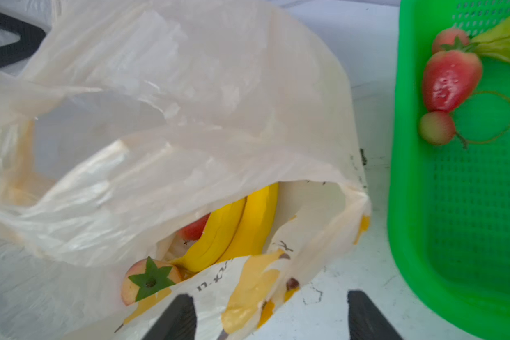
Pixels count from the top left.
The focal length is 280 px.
(1) Tool tip moves 3 inches along its heading. Still short of the green basket at <410, 208> afterwards?
Solution: Yep.
(2) gripper to the green basket at <410, 208>: go left or go right?
Solution: right
